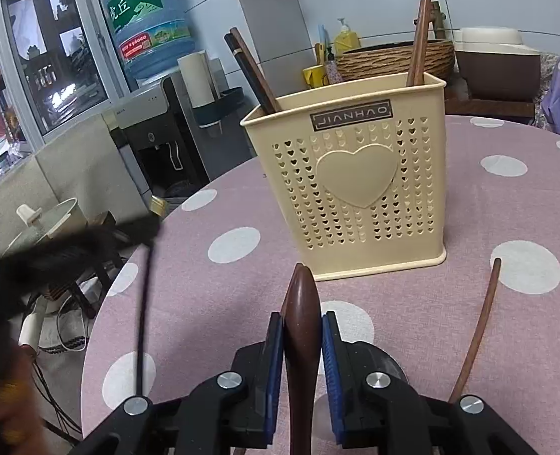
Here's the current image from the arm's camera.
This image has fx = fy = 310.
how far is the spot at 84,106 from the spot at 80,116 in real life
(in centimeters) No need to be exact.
Close to 6cm.
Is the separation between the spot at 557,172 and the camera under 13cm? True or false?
false
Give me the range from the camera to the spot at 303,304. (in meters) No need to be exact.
Approximately 0.12m.
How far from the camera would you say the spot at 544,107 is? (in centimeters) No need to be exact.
It's 50cm away.
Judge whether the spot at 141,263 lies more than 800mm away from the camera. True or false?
false
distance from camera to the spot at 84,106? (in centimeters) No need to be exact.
About 95cm from the camera.
